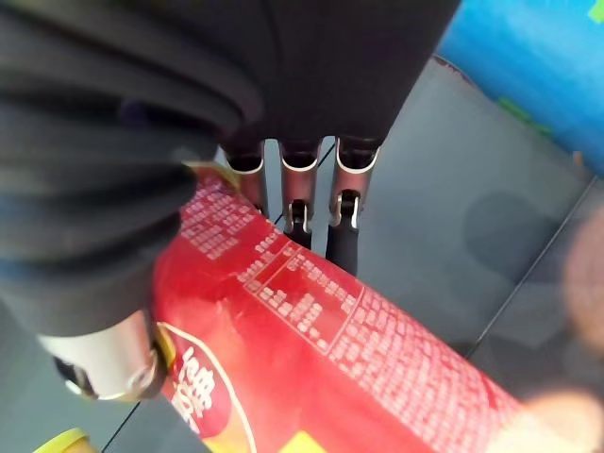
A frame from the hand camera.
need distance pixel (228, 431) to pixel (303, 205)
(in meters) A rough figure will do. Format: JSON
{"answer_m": 0.09}
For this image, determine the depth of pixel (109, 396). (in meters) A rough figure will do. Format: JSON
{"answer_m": 0.08}
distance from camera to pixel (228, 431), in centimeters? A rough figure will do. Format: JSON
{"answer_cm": 7}
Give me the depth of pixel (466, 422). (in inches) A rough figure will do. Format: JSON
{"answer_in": 3}
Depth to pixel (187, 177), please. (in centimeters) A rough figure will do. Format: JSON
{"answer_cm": 6}
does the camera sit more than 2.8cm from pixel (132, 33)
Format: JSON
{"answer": true}
